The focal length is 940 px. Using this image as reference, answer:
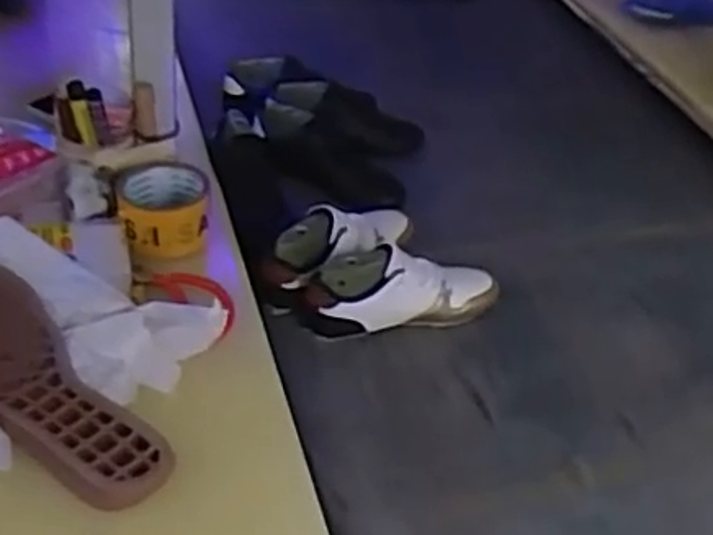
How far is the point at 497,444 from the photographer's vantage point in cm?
89.0

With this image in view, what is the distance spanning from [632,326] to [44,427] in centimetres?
62.5

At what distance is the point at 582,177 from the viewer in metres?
1.276

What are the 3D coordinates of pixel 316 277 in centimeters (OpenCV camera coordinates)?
(-3.9, 1.0, 93.8)

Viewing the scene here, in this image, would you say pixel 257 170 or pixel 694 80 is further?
pixel 694 80

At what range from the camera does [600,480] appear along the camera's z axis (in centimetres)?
87.4

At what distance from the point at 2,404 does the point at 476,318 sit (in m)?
0.484

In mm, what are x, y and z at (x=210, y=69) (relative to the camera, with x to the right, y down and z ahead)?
(-193, -262, 1261)

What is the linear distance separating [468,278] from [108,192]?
14.94 inches

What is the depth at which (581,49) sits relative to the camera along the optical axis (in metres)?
1.507

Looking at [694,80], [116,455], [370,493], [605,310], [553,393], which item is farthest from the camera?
[694,80]

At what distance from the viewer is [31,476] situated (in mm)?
728

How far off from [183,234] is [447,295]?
0.918 ft

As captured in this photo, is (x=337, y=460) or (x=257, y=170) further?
(x=257, y=170)

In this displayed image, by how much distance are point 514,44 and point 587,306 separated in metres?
0.585

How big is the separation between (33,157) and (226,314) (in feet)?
0.908

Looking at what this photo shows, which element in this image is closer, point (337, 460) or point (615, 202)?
point (337, 460)

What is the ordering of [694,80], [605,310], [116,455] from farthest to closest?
[694,80] → [605,310] → [116,455]

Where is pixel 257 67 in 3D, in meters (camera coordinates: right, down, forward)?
(-0.125, -0.254, 1.205)

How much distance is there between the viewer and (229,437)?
774mm

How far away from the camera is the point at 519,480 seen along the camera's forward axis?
86.2cm

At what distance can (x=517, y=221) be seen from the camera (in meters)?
1.186

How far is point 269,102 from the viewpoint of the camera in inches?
44.94
